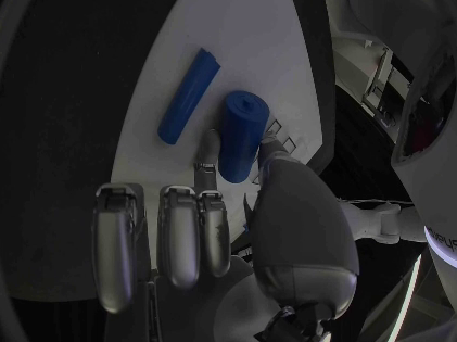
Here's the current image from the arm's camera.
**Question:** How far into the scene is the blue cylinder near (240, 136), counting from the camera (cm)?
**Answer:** 10.2 cm

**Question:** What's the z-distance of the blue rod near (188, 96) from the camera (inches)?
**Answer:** 3.2 in

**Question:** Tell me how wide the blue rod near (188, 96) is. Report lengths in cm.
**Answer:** 1.6 cm

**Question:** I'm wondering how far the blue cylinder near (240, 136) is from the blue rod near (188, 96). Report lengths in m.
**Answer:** 0.042 m

